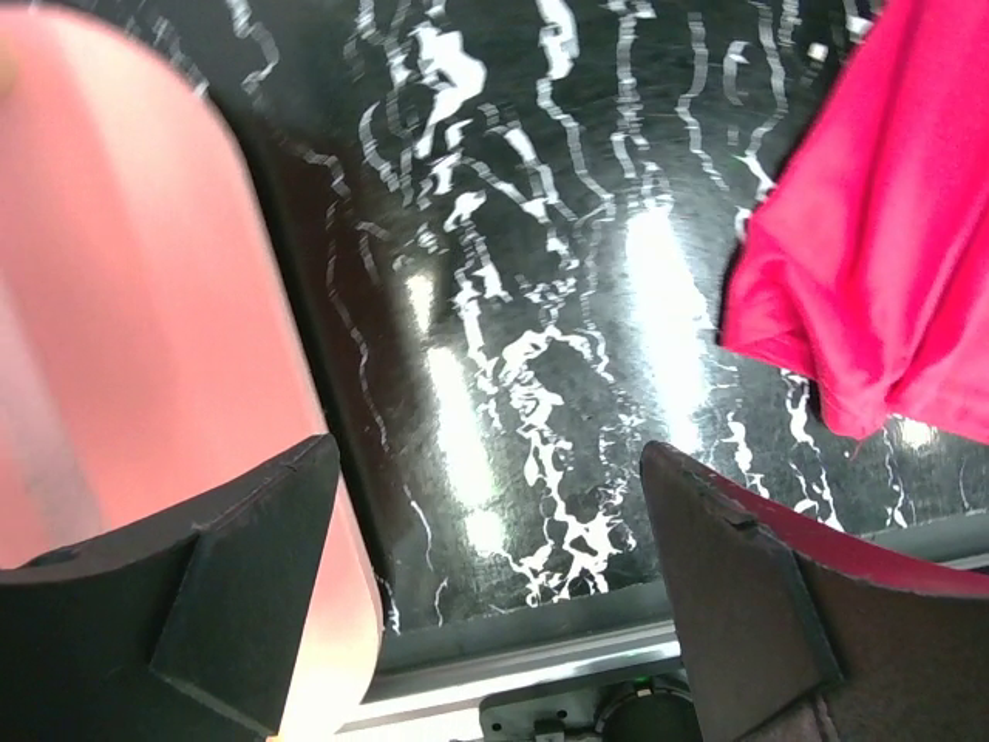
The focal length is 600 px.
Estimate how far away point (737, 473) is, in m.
0.33
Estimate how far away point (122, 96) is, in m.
0.26
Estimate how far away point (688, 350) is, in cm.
31.5
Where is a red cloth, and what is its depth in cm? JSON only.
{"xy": [859, 282], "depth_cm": 29.0}
